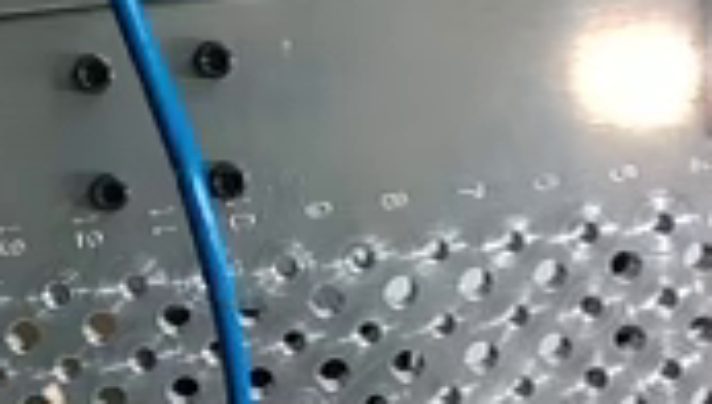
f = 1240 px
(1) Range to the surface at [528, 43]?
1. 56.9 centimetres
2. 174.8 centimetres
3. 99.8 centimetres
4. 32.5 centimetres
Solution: 4.
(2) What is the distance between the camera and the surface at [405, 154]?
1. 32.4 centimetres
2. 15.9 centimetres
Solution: 1.
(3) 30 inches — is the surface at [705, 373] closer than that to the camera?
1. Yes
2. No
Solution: 1.
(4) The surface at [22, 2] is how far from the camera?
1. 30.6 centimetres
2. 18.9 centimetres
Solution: 1.
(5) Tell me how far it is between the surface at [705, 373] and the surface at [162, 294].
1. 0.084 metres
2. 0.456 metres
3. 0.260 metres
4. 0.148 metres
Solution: 4.
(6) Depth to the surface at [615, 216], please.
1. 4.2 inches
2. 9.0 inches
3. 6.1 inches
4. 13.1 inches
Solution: 4.
